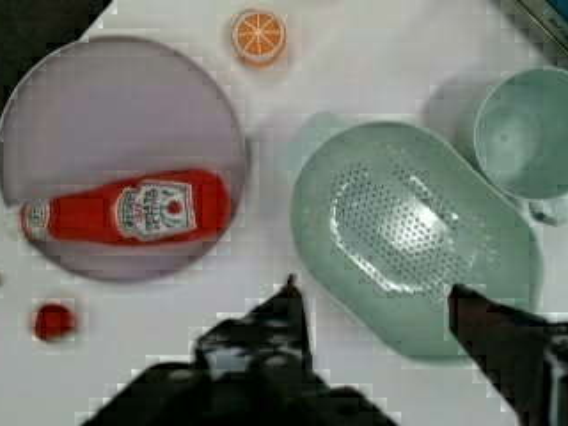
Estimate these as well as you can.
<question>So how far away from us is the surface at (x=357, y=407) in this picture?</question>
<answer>The range from the camera to the surface at (x=357, y=407) is 0.086 m.</answer>
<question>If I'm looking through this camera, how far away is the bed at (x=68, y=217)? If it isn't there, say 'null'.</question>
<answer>null</answer>
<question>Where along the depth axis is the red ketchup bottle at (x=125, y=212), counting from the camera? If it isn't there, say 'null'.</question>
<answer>The camera sees the red ketchup bottle at (x=125, y=212) at a depth of 0.522 m.</answer>
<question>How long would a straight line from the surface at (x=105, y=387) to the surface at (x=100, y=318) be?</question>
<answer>The segment joining the surface at (x=105, y=387) and the surface at (x=100, y=318) has a length of 0.072 m.</answer>
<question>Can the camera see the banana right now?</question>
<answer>no</answer>
